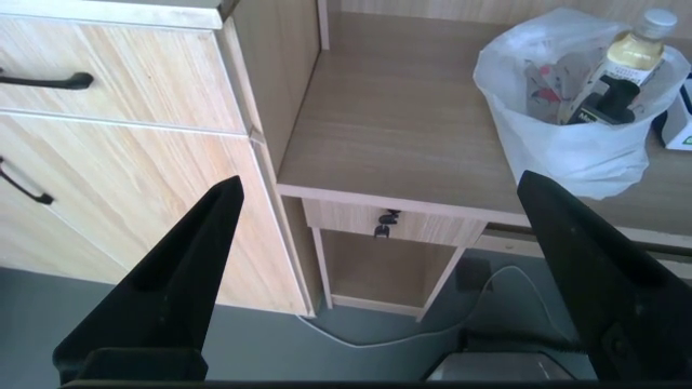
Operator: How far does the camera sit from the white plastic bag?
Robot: ~45 cm.
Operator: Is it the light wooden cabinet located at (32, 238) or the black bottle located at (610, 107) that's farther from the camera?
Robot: The light wooden cabinet.
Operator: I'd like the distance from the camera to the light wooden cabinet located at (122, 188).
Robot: ~57 cm.
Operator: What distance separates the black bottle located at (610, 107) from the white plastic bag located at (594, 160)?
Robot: ~7 cm.
